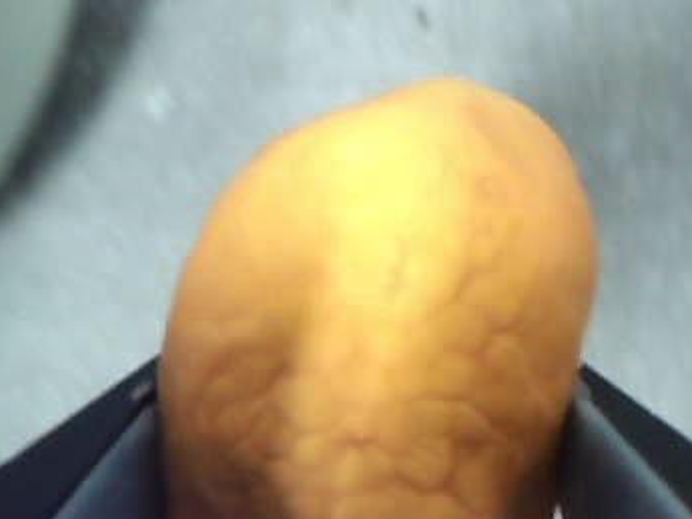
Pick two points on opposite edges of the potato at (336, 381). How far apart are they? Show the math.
Real size ≈ 4.8 cm
Edges: (164, 349), (562, 424)
Size in the image = √((562 - 164)² + (424 - 349)²) = 405 px
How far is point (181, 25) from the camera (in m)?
0.29
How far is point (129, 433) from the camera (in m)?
0.10
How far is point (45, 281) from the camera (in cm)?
28.6
